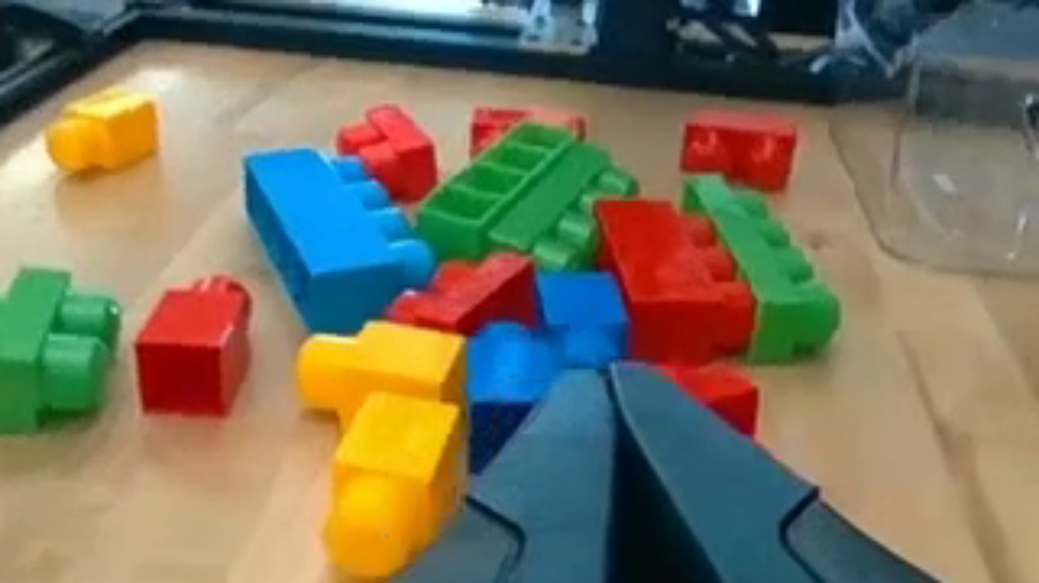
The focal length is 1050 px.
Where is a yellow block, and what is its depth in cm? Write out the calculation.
Position in the image: (108, 131)
Opposite edges: (49, 150), (156, 115)
Size in the image = √((156 − 49)² + (150 − 115)²) = 113 px
Actual size ≈ 6.0 cm
Distance = focal length × actual size / size in the image = 1050 × 6.0 / 113 = 55.8 cm
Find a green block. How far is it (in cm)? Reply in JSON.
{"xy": [43, 364], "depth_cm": 36.5}
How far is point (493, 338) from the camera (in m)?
0.384
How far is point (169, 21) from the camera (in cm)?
77.9
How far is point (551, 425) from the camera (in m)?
0.090
